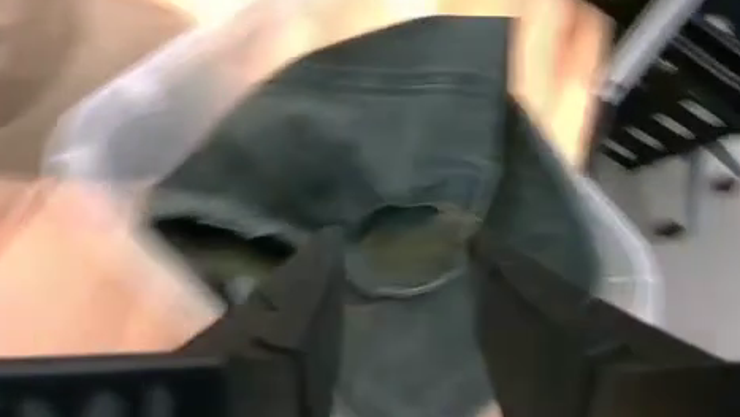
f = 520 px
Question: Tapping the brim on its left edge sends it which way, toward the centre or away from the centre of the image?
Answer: toward the centre

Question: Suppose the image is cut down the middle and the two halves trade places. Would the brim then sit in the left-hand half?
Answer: no

